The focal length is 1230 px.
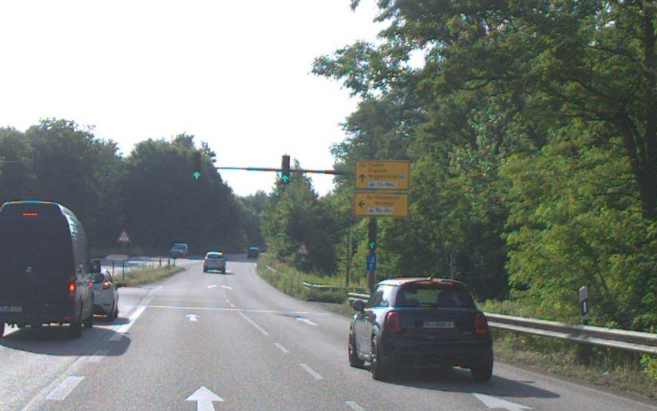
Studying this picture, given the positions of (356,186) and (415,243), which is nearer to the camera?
(356,186)

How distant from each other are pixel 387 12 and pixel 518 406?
1858cm

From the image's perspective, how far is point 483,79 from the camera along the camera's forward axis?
26538 mm

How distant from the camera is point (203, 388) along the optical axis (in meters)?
16.1

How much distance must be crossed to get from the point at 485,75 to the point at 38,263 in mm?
10142

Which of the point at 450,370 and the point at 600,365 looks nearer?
the point at 450,370

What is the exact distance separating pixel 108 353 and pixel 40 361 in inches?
89.2

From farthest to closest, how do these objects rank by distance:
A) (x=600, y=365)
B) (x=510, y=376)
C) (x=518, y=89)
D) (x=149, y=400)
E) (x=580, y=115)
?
(x=580, y=115), (x=518, y=89), (x=600, y=365), (x=510, y=376), (x=149, y=400)

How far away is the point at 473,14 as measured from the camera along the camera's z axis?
2957 cm

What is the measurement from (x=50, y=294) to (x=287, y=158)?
88.7 feet

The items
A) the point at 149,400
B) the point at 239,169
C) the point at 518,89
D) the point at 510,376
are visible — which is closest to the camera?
the point at 149,400

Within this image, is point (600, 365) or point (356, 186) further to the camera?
point (356, 186)

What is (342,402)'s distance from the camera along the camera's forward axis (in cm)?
1452

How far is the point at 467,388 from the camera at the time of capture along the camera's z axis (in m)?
17.0

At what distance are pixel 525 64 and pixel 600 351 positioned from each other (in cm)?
705

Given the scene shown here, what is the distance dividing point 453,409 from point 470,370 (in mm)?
2949

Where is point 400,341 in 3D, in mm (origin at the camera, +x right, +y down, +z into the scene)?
(989, 1789, 17077)

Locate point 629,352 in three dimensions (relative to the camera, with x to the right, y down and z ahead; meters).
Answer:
(4.82, 2.25, 20.21)

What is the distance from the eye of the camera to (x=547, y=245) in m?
31.6

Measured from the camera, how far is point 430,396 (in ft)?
51.6

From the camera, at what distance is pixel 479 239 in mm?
73550

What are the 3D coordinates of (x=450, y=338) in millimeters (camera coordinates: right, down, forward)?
(1659, 1734, 16957)

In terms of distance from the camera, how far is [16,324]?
2536 centimetres
